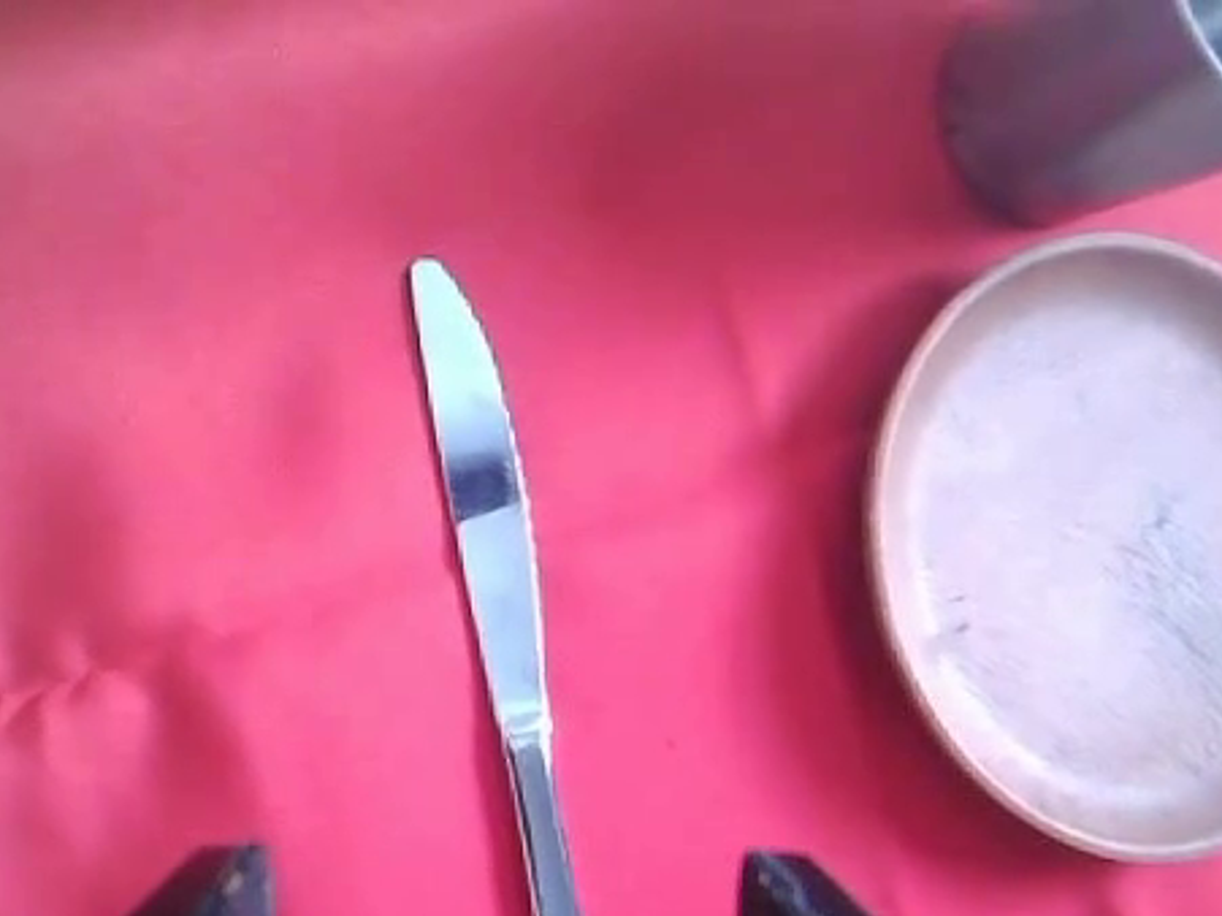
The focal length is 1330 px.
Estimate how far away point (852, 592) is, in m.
0.309
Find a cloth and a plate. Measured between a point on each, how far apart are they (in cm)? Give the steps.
Cloth: at (50, 554), depth ≈ 25.4 cm
Plate: at (1125, 516), depth ≈ 33.0 cm
Gap across the image ≈ 23.9 cm
Depth gap = 33.0 − 25.4 = 7.6 cm
Straight-line distance = √(gap across the image² + depth gap²) = √(23.9² + 7.6²) = 25.1 cm
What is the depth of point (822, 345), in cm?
31.3
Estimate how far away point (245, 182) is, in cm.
27.3
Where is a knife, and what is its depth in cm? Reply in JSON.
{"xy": [470, 413], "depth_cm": 28.2}
